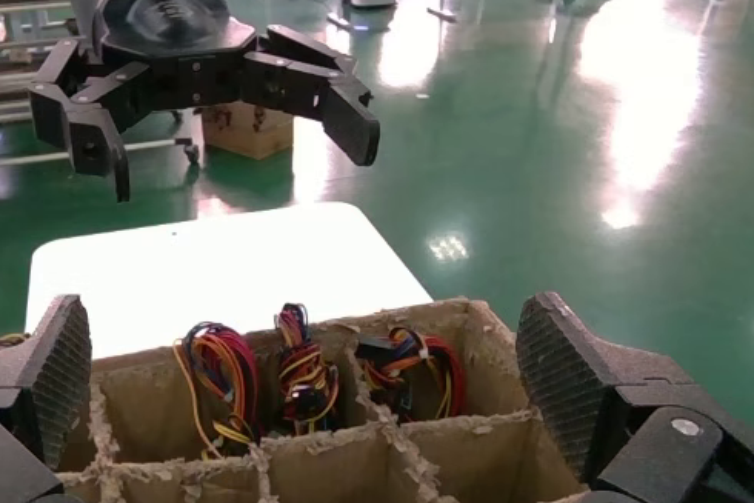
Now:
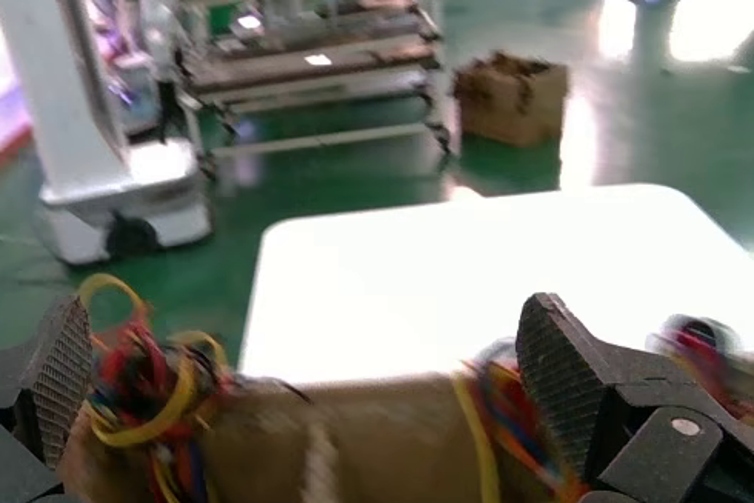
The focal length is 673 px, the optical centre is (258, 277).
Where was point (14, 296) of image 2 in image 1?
out of view
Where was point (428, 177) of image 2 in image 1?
[179, 189]
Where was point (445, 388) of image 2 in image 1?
[168, 355]
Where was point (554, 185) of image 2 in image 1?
[290, 198]
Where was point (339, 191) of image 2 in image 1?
[97, 203]
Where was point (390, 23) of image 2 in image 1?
hidden
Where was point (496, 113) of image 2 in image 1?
[235, 128]
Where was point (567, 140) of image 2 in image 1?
[297, 156]
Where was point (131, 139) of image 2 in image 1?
out of view
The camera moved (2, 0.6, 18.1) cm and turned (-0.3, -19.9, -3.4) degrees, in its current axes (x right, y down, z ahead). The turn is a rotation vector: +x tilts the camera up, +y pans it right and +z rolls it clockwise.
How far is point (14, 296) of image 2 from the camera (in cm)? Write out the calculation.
Match in image 1: out of view, so can't triangulate
Depth by eye ~ 263.5 cm
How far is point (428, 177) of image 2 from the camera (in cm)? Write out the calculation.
Match in image 1: (179, 189)
Lens distortion: small
Without the rotation = (179, 189) rotated by (0.3, 19.9, 3.4) degrees = (421, 186)
Parallax in y = 186 - 177 = 9 px, too small to triangulate
Depth by eye ~ 284.7 cm
